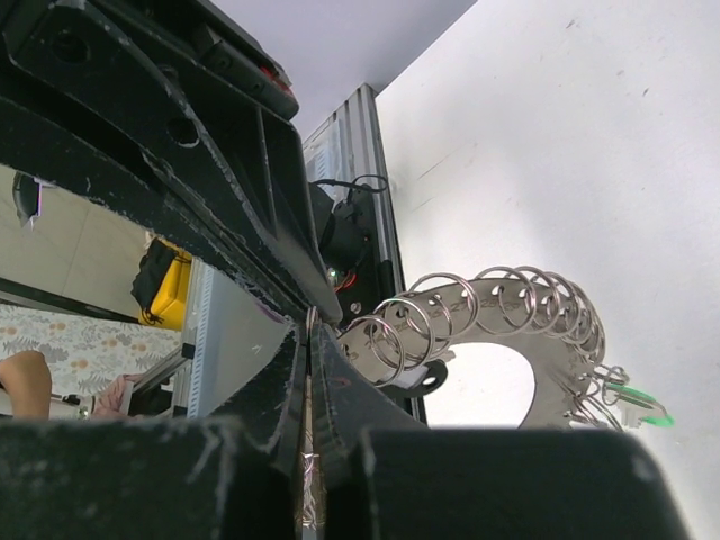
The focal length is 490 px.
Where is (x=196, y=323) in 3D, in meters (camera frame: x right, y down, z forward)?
(-0.327, 0.106, 0.939)

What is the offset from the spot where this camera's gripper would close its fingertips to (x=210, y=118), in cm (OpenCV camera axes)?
(-3.3, -6.9, 0.6)

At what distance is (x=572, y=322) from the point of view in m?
0.176

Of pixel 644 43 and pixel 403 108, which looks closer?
pixel 644 43

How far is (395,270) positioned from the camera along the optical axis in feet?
1.867

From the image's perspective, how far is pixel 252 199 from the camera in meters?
0.153

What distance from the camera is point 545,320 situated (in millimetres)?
172

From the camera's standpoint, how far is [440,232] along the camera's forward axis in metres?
0.535

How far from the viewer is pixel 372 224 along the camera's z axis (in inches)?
24.39

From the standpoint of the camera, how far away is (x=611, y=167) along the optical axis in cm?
41.5

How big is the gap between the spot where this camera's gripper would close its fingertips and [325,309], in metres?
0.013

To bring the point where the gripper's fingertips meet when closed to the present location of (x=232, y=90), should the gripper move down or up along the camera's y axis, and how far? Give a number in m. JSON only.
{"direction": "up", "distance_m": 0.077}

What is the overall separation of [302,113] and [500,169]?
1.445ft

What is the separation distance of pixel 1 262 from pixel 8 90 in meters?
2.721

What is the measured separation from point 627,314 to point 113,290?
8.808 ft

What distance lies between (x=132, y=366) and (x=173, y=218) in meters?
2.503

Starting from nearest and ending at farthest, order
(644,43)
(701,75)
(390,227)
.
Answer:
(701,75) → (644,43) → (390,227)

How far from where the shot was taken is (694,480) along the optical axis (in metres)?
0.300

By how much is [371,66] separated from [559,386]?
66.4cm

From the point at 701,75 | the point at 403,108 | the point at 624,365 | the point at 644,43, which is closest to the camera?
the point at 624,365

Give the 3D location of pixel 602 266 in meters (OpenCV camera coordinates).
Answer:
(0.185, -0.003, 0.390)

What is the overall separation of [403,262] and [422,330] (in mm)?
408

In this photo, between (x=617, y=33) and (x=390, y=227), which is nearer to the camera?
(x=617, y=33)

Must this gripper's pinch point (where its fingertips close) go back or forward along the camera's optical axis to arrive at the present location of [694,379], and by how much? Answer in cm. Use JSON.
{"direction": "forward", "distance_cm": 17.1}

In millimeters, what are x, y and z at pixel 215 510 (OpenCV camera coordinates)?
(-9, 15, 30)

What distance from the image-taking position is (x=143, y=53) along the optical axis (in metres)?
0.115
